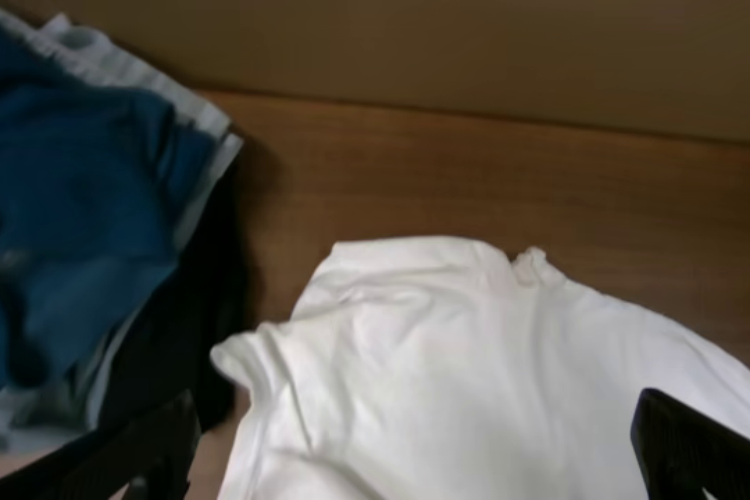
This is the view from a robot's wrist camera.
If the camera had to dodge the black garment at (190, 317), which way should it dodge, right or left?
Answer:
right
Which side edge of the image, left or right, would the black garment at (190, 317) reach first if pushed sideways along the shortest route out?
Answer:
left
